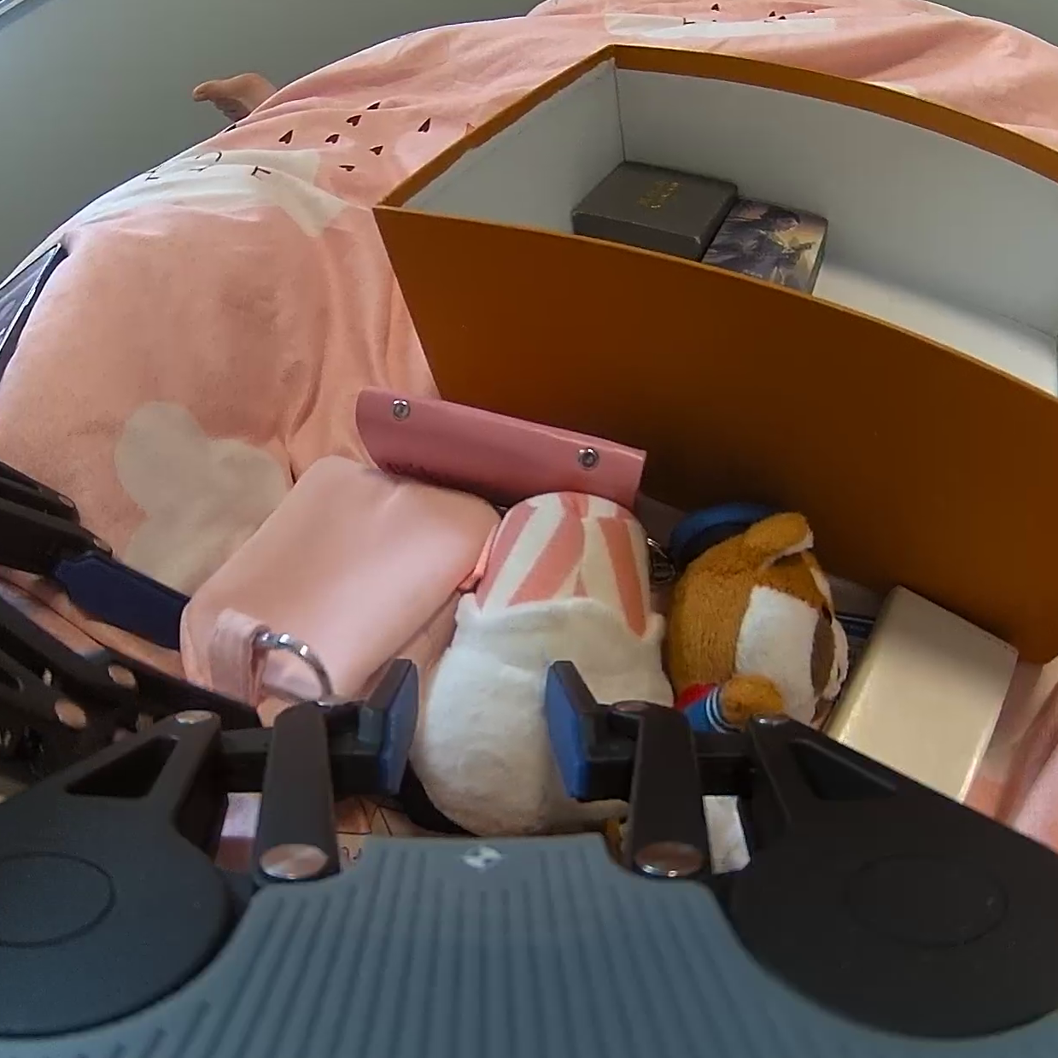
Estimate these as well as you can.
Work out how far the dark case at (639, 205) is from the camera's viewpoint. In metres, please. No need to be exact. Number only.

0.32

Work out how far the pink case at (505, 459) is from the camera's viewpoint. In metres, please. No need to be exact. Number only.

0.21

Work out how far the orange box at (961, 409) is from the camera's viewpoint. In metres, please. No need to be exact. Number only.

0.13

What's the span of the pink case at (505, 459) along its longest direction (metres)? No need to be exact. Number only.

0.10

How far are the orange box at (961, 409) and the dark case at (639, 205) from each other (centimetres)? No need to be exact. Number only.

24

